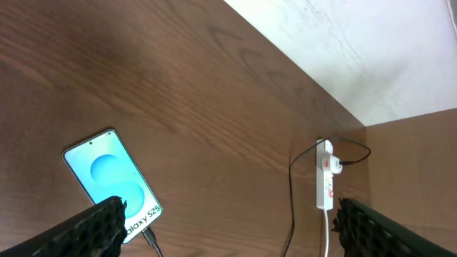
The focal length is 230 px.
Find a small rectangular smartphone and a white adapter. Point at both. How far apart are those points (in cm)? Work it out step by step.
Small rectangular smartphone: at (98, 160), depth ≈ 30.3 cm
White adapter: at (329, 167), depth ≈ 64.5 cm
Gap across the image ≈ 45.4 cm
Depth gap = 64.5 - 30.3 = 34.2 cm
Straight-line distance = sqrt(gap across the image^2 + depth gap^2) = sqrt(45.4^2 + 34.2^2) = 56.8 cm
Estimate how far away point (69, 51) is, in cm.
30.8
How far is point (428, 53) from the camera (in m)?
0.626
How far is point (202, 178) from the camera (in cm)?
41.6
